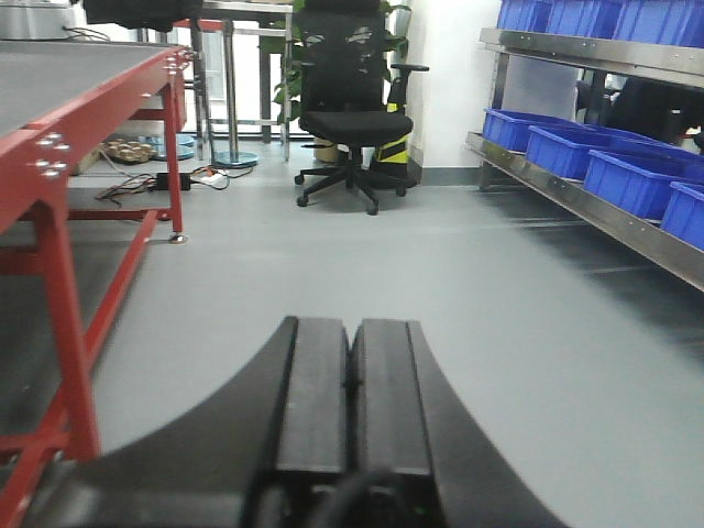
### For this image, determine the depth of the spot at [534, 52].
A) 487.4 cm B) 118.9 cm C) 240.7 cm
C) 240.7 cm

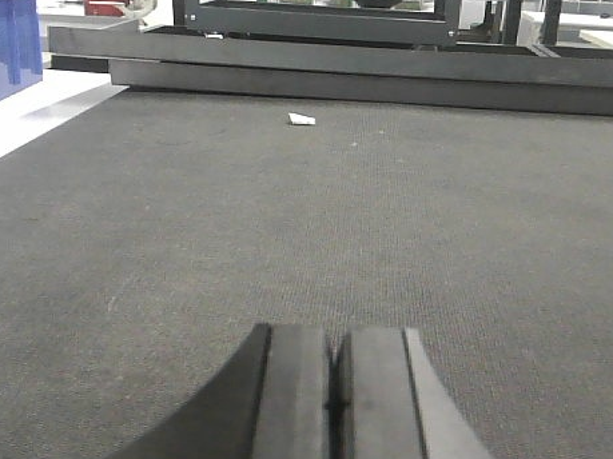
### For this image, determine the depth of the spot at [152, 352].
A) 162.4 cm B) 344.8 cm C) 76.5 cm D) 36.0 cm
D) 36.0 cm

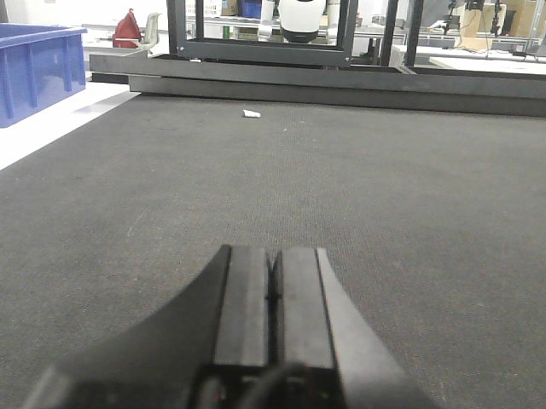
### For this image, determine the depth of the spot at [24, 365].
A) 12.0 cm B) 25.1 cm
B) 25.1 cm

